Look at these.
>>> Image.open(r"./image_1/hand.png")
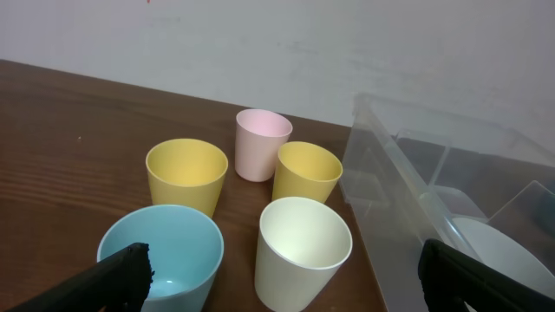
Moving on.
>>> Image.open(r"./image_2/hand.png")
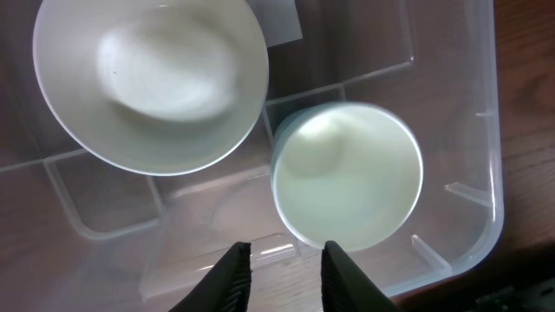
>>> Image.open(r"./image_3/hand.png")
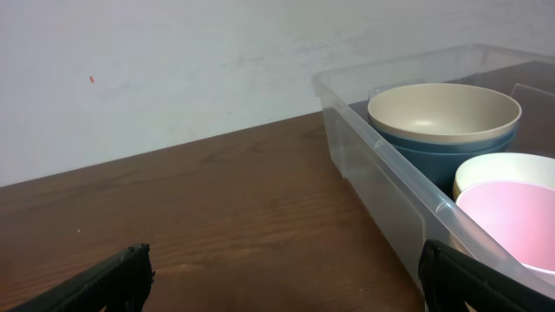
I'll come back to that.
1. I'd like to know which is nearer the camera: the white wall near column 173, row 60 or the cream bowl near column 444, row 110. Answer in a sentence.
That would be the cream bowl.
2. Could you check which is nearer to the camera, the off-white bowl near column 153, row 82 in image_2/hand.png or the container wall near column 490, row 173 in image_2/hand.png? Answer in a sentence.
I'd say the off-white bowl.
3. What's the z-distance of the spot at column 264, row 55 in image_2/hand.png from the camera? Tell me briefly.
15.9 centimeters from the camera.
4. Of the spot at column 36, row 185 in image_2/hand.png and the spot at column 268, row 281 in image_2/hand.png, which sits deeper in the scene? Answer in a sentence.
I think the spot at column 268, row 281 in image_2/hand.png.
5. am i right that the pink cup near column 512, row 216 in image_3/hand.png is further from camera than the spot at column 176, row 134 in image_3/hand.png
No
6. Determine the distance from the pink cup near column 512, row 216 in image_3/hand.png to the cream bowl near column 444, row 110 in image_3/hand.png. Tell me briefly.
About 24.3 centimeters.
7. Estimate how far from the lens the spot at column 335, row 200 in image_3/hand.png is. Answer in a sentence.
It's roughly 37.8 centimeters from the lens.
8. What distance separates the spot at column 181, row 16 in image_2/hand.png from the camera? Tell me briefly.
About 19.1 centimeters from the camera.
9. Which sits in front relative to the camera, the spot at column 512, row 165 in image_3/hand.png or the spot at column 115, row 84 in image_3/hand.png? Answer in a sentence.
The spot at column 512, row 165 in image_3/hand.png is closer.
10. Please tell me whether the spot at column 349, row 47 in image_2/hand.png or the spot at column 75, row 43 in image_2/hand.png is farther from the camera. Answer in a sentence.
It's the spot at column 349, row 47 in image_2/hand.png.
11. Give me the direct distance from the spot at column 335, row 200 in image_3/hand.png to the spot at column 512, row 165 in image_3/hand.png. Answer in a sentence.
They're about 19.6 centimeters apart.
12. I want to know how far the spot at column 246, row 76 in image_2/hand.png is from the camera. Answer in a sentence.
The camera is 19.1 centimeters from the spot at column 246, row 76 in image_2/hand.png.
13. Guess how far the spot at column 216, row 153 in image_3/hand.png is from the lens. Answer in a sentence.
Its depth is about 54.6 centimeters.
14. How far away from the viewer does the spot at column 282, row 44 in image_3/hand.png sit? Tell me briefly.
Depth: 55.1 centimeters.
